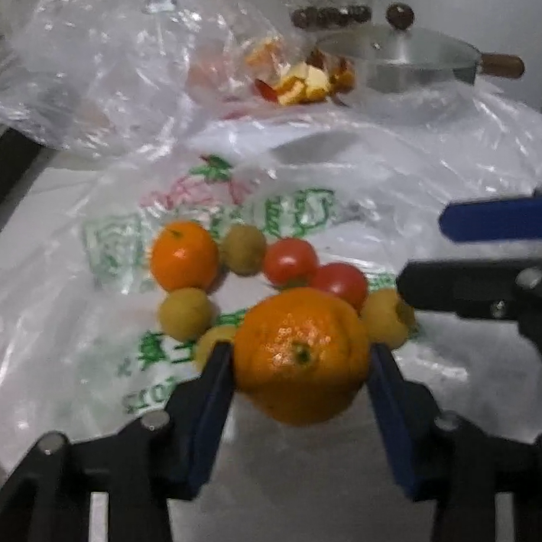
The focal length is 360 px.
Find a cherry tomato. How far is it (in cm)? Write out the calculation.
Pixel: (289, 265)
Edges: (263, 263), (318, 263)
Size in the image = 318 − 263 = 55 px
True size ≈ 2.8 cm
Distance from the camera = focal length × true size / size in the image = 360 × 2.8 / 55 = 18.3 cm
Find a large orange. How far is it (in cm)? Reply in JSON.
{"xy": [302, 345], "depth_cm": 10.0}
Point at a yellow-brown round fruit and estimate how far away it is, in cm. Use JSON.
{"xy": [187, 313], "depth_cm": 16.5}
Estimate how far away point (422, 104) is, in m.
0.185
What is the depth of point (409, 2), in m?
0.490
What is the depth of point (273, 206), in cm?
21.8
